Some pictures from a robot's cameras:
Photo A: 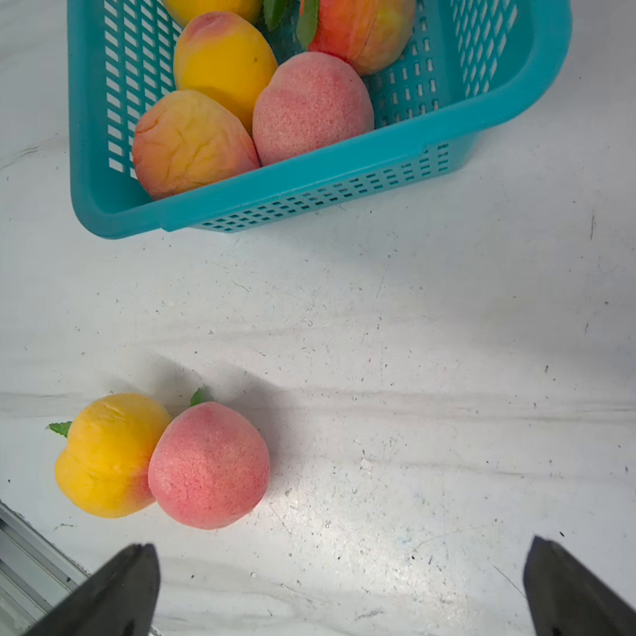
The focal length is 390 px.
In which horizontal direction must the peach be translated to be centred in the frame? Right.
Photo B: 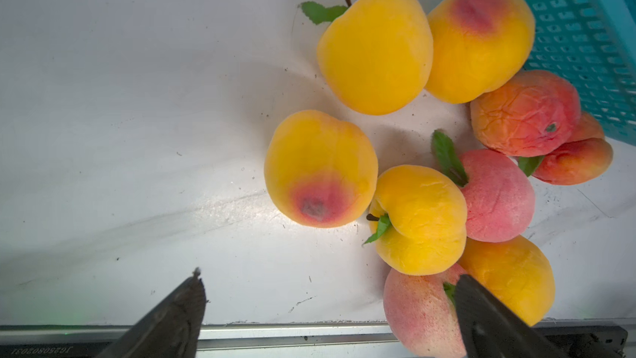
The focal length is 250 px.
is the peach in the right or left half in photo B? Right.
